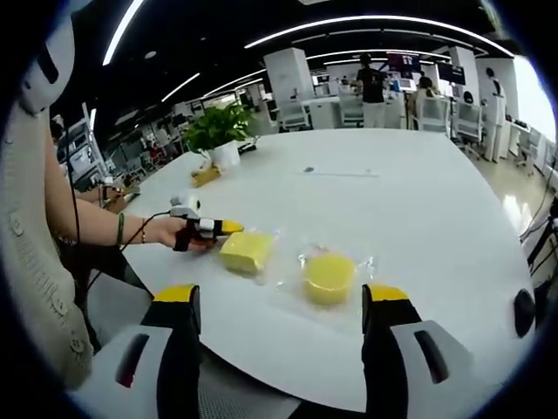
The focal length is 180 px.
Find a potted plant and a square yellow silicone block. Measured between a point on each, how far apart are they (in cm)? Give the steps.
Potted plant: at (216, 135), depth ≈ 74.2 cm
Square yellow silicone block: at (246, 252), depth ≈ 33.6 cm
Gap across the image ≈ 45.9 cm
Depth gap = 74.2 - 33.6 = 40.6 cm
Total distance = sqrt(gap across the image^2 + depth gap^2) = sqrt(45.9^2 + 40.6^2) = 61.3 cm
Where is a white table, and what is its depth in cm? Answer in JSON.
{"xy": [401, 201], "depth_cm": 39.4}
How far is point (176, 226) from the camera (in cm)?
37.4
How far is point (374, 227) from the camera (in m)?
0.356
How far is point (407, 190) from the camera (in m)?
0.417
